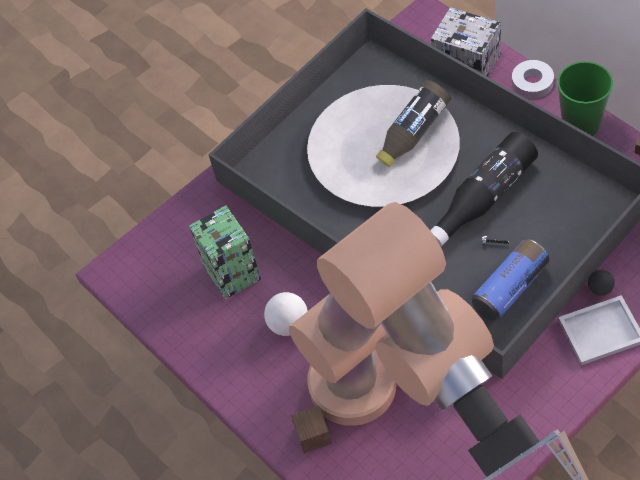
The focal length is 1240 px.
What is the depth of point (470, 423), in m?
1.496
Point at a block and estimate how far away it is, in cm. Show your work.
Pixel: (311, 429)
Edges: (305, 411), (318, 448)
Size in the image = sqrt((318 - 305)^2 + (448 - 411)^2) = 39 px
True size ≈ 5.7 cm
Depth = focal length * true size / size in the image = 1240 * 5.7 / 39 = 181.2 cm
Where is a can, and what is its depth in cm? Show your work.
Pixel: (510, 279)
Edges: (498, 268), (523, 291)
Size in the image = sqrt((523 - 498)^2 + (291 - 268)^2) = 34 px
True size ≈ 5.1 cm
Depth = focal length * true size / size in the image = 1240 * 5.1 / 34 = 186.0 cm
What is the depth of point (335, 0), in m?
3.390
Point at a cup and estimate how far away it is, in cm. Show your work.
Pixel: (584, 88)
Edges: (571, 123), (591, 62)
Size in the image = sqrt((591 - 571)^2 + (123 - 62)^2) = 64 px
True size ≈ 10.3 cm
Depth = focal length * true size / size in the image = 1240 * 10.3 / 64 = 199.6 cm
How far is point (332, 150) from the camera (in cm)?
208.5
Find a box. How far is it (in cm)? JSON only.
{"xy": [225, 252], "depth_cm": 186.8}
